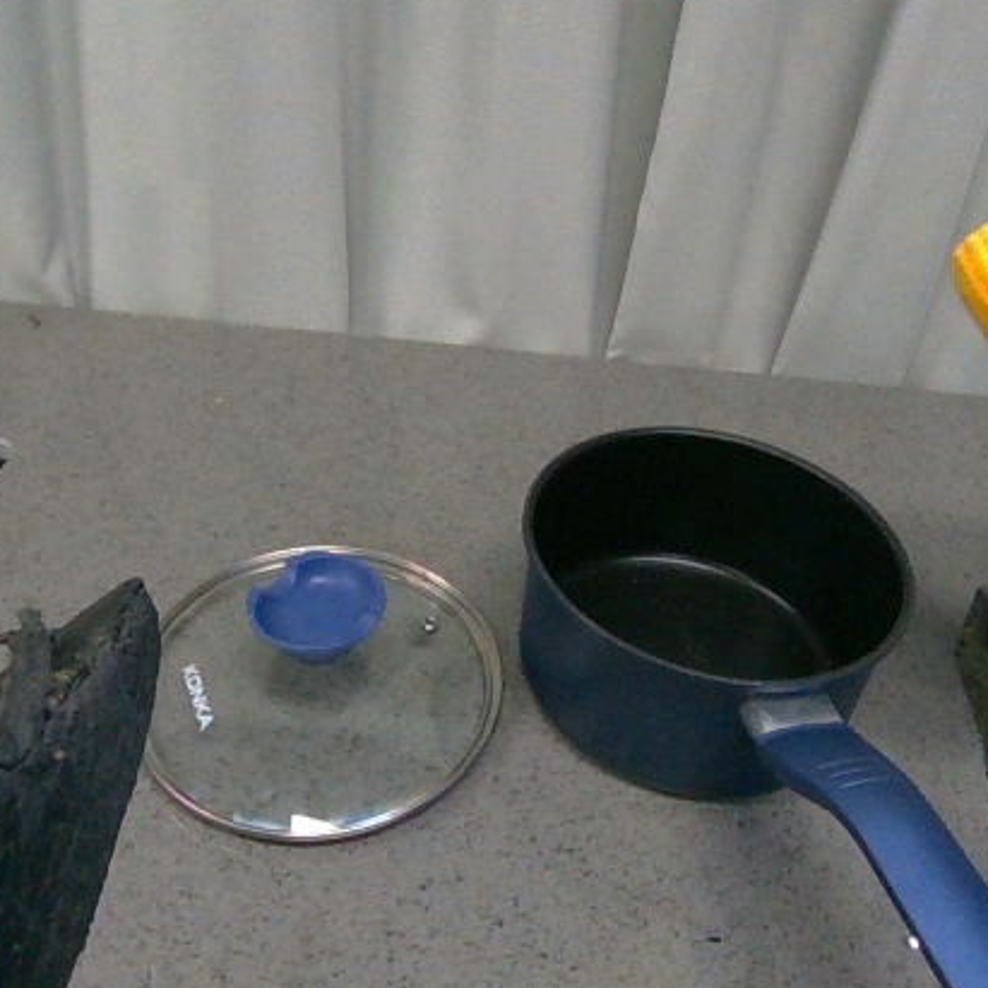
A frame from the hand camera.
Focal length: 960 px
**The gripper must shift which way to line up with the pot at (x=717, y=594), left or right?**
My answer: right.

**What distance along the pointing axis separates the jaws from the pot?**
The pot: 32.1 cm.

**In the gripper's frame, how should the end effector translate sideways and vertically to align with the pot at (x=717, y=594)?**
It's 12.6 cm right and 25.8 cm down in the gripper's frame.

